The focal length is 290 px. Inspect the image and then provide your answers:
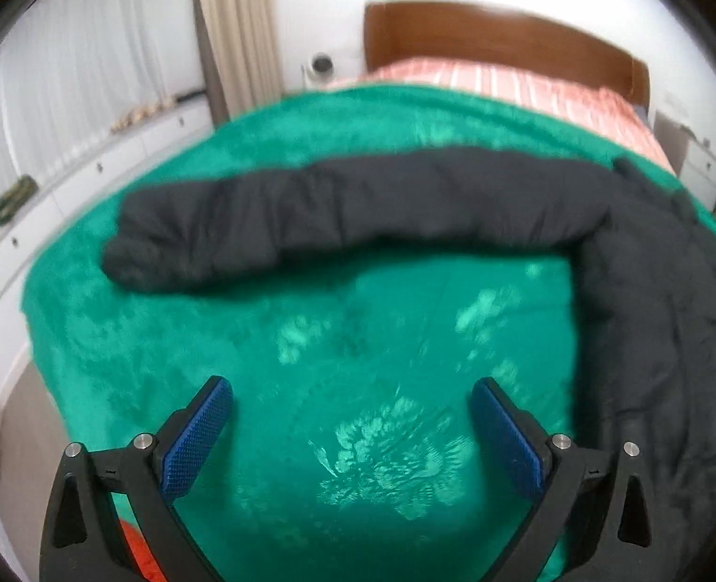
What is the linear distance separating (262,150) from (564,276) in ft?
1.263

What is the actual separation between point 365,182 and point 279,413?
15.7cm

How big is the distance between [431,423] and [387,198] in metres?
0.135

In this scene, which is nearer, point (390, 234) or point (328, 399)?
point (328, 399)

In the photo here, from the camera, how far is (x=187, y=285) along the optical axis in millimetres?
160

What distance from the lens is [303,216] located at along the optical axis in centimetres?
17.3

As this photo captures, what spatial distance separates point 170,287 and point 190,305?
0.067 feet

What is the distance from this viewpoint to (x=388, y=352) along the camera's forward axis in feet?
0.449

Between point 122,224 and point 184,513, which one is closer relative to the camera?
point 184,513

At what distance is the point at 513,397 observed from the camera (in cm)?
11.4

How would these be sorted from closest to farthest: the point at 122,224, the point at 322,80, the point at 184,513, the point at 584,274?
the point at 184,513
the point at 584,274
the point at 122,224
the point at 322,80

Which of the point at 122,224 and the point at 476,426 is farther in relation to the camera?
the point at 122,224

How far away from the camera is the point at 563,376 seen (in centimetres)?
11.7

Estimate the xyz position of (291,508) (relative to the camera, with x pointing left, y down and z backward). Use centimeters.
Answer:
(2.6, 8.5, -8.8)

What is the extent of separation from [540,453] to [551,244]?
156 mm

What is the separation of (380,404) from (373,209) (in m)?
0.112

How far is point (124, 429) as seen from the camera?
10.5cm

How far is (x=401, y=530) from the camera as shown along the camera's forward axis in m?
0.080

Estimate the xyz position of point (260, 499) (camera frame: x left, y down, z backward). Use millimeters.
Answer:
(39, 84, -90)

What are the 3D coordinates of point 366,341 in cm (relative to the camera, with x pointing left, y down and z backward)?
(-0.4, 2.5, -14.2)

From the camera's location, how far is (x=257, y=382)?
0.127 m

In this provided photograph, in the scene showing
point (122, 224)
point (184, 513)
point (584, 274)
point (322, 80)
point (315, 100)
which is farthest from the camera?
point (322, 80)

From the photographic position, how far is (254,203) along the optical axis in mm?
190
